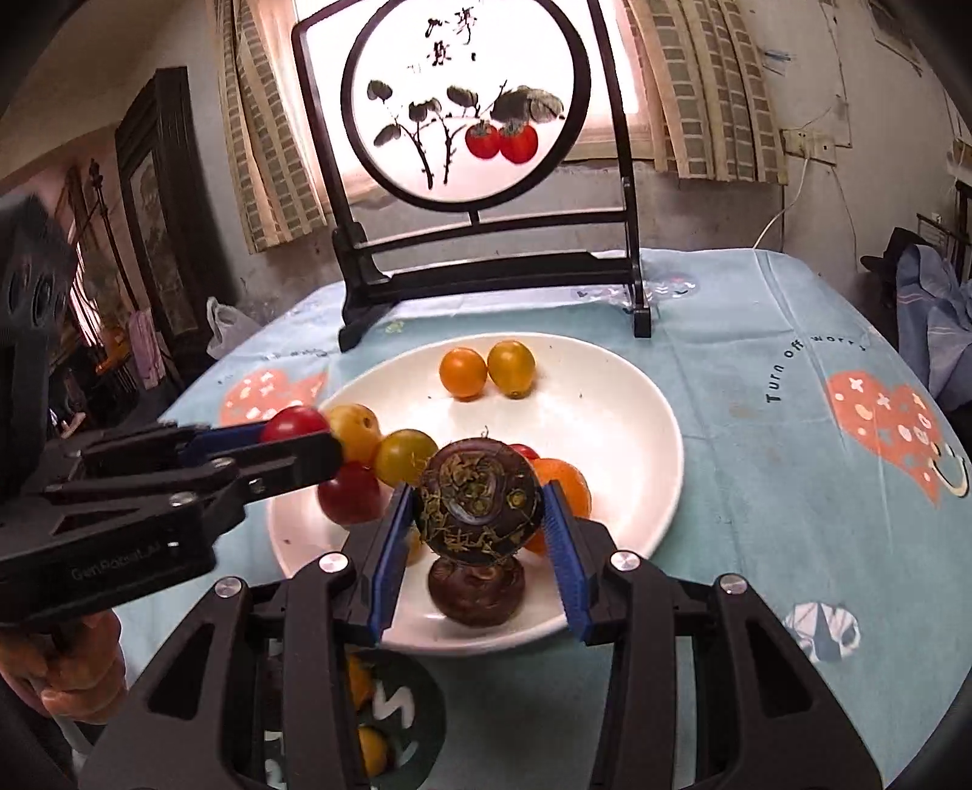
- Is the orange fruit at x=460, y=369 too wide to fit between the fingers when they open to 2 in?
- No.
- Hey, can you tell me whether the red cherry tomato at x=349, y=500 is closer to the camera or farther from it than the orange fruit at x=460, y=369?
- Closer.
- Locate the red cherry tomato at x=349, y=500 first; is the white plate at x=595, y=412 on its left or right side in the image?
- Right.
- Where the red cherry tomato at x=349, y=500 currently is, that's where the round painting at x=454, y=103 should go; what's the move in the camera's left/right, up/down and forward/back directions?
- Left by 1.8 in, then down by 14.2 in, then back by 4.1 in.
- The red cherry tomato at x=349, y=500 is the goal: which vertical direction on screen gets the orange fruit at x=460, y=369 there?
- Down.
